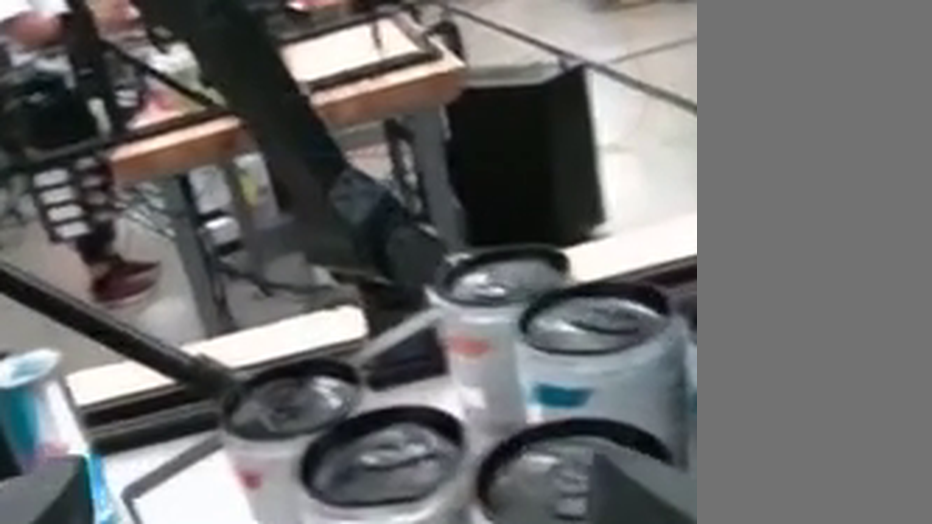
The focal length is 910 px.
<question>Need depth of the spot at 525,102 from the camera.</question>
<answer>271 centimetres</answer>
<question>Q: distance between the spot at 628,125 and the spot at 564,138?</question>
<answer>120 centimetres</answer>
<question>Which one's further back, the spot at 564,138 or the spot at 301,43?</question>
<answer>the spot at 564,138</answer>
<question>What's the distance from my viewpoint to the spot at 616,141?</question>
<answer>369 centimetres</answer>
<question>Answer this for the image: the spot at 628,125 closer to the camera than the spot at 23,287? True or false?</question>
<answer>false</answer>
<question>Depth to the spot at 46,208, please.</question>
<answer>207 centimetres</answer>
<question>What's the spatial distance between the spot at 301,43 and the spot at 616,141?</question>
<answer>174 centimetres</answer>
